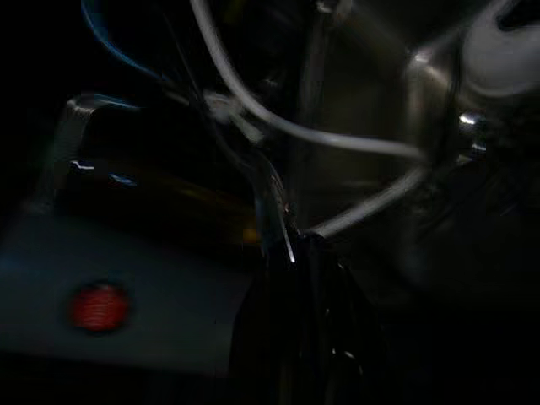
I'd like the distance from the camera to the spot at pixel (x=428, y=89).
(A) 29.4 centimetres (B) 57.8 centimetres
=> B
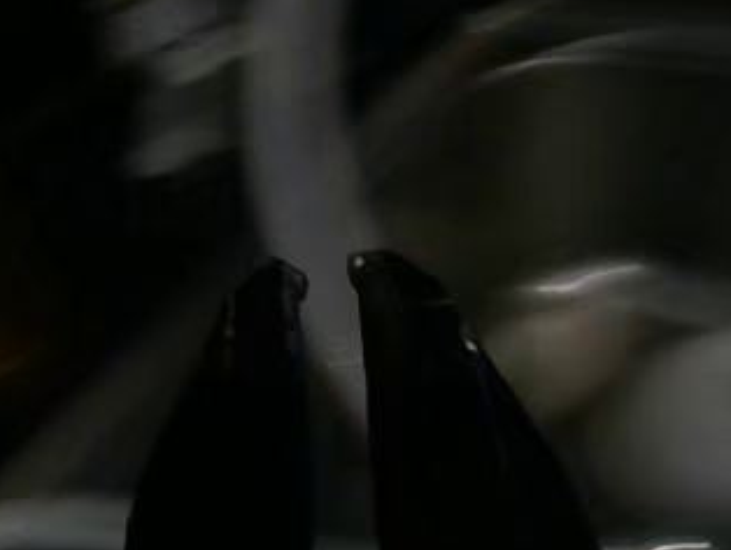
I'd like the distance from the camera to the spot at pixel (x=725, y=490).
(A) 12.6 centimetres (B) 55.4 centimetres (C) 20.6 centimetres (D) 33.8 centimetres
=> B
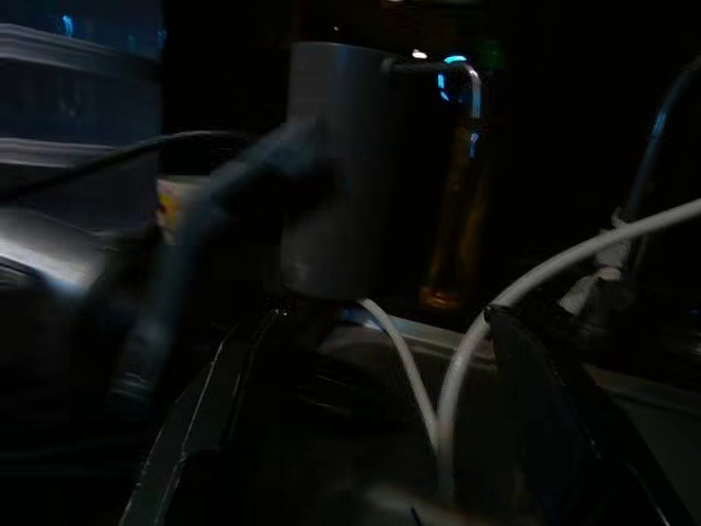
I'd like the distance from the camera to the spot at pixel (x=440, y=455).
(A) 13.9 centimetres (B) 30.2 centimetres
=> B
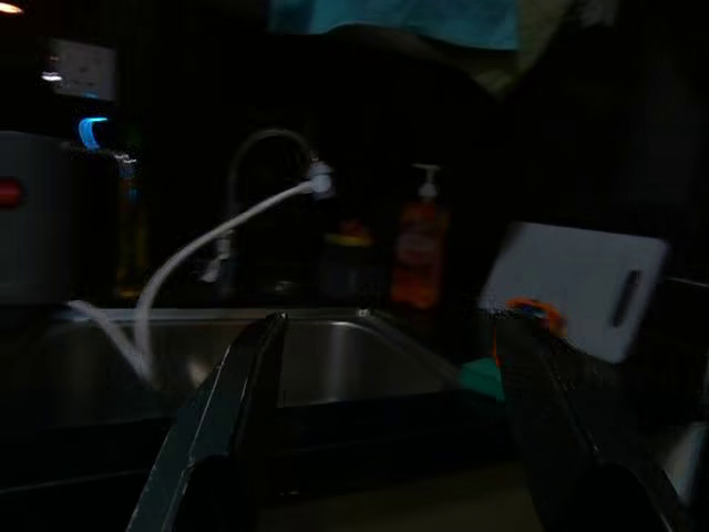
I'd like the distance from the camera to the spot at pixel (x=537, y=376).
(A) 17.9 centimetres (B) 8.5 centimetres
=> B
